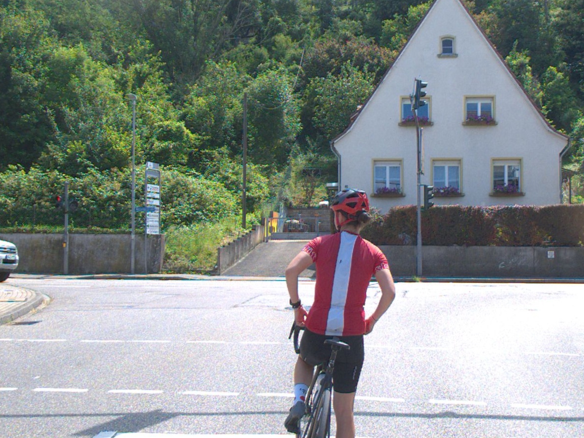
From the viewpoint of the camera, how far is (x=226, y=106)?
53431 mm

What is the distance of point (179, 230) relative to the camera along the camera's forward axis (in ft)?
109

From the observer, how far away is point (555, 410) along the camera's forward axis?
6695mm

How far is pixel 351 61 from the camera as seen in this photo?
69.0 meters

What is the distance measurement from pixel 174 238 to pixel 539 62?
158 ft

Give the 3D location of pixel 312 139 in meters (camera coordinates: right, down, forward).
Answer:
(1.68, -6.21, 65.27)

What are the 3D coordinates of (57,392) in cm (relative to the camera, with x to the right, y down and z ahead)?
(-219, 154, 758)

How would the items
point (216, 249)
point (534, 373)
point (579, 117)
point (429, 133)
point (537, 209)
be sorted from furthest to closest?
point (579, 117), point (429, 133), point (216, 249), point (537, 209), point (534, 373)

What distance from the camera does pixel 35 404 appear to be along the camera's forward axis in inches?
279

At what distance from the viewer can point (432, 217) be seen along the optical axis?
2930 centimetres

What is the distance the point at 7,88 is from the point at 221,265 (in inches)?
721

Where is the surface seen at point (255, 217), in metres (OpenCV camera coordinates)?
(-1.96, -0.09, 42.72)

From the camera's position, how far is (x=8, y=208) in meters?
33.2

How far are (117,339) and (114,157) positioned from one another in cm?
2583

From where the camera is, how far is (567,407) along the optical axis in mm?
6693

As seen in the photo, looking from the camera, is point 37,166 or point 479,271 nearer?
point 479,271

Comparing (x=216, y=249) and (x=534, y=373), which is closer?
(x=534, y=373)

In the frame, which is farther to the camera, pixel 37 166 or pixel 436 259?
pixel 37 166

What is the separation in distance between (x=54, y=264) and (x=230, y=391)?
84.2 feet

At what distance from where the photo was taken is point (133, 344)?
10.5 metres

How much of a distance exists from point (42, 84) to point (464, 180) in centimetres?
2227

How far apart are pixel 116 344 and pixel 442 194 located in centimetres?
2564

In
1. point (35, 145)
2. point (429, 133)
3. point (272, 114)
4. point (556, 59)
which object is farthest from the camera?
point (556, 59)
